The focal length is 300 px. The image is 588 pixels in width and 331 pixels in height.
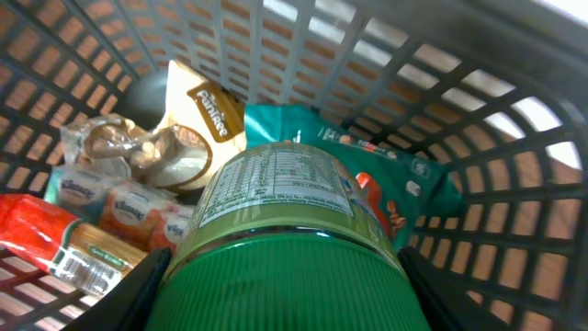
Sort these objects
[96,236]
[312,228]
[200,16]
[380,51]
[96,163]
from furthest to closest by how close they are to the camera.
[96,163]
[200,16]
[96,236]
[380,51]
[312,228]

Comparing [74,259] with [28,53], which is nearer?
[74,259]

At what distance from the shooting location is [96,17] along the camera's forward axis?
0.918ft

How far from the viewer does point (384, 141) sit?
312 millimetres

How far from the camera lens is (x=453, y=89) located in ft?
0.69

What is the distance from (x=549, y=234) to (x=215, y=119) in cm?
30.2

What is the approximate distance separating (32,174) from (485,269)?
39.7 cm

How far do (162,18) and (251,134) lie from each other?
14.0cm

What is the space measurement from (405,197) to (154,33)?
0.29m

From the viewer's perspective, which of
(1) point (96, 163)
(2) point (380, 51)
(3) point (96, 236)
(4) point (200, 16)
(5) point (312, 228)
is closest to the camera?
(5) point (312, 228)

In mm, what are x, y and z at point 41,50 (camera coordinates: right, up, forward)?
(-212, 97, 251)

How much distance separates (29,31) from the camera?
237 millimetres

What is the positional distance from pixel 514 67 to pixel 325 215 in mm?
170

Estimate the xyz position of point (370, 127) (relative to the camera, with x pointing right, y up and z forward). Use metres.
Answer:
(0.080, 0.037, 0.301)

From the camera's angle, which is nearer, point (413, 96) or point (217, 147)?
point (413, 96)

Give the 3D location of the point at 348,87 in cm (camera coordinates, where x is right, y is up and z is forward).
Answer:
(5.0, 6.7, 26.2)

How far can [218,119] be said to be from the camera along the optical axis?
33.6 centimetres

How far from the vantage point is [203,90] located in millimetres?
335

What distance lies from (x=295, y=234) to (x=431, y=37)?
0.551ft

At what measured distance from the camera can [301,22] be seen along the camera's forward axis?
0.22m

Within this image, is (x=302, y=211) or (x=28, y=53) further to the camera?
(x=28, y=53)

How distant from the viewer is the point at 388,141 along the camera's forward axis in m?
0.31

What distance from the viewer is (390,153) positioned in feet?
0.85
